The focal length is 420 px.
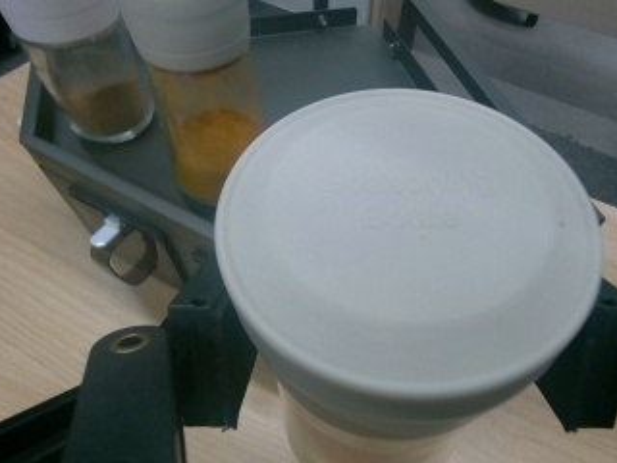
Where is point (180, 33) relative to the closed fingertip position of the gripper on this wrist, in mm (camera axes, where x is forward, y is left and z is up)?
(66, 71, 88)

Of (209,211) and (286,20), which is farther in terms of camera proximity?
(286,20)

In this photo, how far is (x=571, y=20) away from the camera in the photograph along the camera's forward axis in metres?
1.25

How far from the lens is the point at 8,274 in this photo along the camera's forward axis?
381 mm

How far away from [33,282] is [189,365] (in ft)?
1.22

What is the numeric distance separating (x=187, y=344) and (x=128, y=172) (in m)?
0.25

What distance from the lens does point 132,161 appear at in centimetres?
29.4

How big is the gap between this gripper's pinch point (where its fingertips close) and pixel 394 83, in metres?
0.27

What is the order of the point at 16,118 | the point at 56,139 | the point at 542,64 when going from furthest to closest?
the point at 542,64 → the point at 16,118 → the point at 56,139

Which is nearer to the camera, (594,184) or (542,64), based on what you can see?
(594,184)

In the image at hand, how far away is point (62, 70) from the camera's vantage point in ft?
0.82

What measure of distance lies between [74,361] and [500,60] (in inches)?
71.68

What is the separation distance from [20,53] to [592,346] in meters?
2.01

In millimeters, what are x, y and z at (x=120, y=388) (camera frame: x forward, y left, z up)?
(58, 25, -21)

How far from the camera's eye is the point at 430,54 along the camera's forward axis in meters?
1.72

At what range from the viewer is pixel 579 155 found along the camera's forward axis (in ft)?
4.34

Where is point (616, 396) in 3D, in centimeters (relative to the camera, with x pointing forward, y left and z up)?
(6.6, -5.2, -2.8)

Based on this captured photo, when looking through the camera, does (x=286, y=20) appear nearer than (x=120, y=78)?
No

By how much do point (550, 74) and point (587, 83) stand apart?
144mm

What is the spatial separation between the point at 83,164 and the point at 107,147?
0.04 meters

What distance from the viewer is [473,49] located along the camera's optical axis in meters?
1.71

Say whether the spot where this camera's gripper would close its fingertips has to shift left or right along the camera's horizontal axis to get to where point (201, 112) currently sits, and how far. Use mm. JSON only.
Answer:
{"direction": "left", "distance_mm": 71}

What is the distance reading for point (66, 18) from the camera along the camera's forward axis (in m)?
0.23

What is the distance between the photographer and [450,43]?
0.29 m

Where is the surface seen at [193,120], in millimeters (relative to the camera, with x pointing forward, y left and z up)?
(216, 57, 56)

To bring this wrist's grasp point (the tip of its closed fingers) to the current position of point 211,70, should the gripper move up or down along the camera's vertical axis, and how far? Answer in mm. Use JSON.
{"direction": "up", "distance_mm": 80}

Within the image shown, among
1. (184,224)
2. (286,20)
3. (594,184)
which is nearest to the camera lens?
(184,224)
